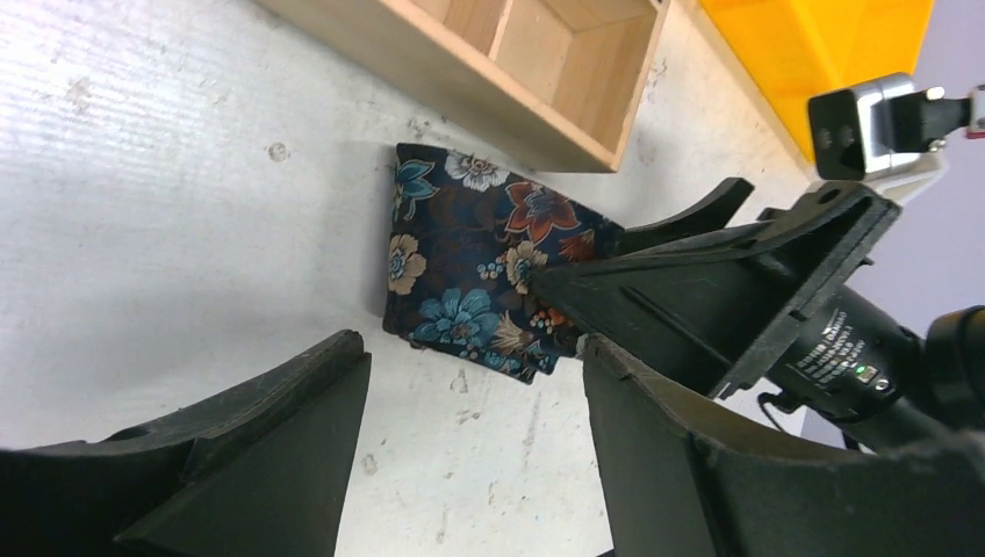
| the wooden box at pixel (527, 69) along-axis offset from the gripper tips | 16.3 centimetres |
| the wooden box at pixel (527, 69) side-to-side offset from the gripper axis | right: 2.2 centimetres |
